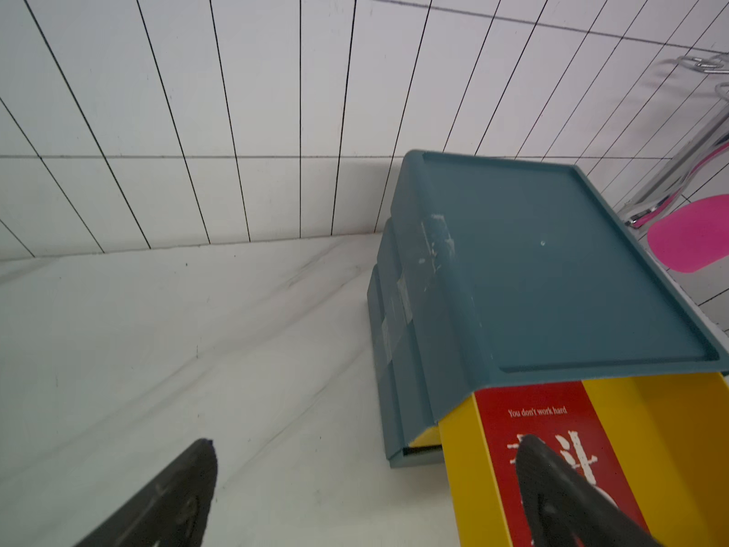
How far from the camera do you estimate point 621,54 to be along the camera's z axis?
16.26 inches

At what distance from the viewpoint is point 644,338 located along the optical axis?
203 millimetres

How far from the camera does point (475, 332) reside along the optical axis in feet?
0.580

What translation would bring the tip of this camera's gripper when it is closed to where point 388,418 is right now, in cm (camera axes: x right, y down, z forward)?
(2.8, 8.9, 22.1)

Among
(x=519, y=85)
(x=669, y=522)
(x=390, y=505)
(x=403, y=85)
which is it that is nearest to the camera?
(x=669, y=522)

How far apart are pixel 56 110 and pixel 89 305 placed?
0.658 feet

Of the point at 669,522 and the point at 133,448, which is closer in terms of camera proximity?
the point at 669,522

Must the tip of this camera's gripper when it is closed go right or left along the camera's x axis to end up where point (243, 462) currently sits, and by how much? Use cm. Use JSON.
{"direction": "left", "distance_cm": 11.9}

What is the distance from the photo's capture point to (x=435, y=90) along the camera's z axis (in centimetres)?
38.1

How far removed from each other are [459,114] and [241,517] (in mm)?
496

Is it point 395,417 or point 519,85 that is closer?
point 395,417

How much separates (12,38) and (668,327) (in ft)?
1.827

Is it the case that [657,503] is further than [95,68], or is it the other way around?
[95,68]

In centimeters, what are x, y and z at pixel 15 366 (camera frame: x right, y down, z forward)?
(-36.6, 9.1, 31.0)

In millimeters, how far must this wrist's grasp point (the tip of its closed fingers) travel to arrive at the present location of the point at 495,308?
131

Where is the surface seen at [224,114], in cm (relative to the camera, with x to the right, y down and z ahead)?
(-15.6, -16.6, 33.7)

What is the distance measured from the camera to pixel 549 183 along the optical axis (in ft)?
0.970

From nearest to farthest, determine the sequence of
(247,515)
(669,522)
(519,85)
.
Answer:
(669,522) → (247,515) → (519,85)

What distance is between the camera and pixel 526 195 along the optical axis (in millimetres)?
275

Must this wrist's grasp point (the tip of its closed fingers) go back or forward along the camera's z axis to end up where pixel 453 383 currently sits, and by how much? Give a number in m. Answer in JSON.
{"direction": "forward", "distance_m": 0.090}

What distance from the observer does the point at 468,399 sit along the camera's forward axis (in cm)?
17.6

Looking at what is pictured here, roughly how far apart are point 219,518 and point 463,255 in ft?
1.003

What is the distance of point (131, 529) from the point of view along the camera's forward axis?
0.199 ft

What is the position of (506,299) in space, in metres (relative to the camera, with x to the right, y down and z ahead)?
(0.090, 0.016, 0.198)

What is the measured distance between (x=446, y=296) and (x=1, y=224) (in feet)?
1.702

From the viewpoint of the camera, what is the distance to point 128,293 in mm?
381

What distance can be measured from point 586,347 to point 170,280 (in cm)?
44.8
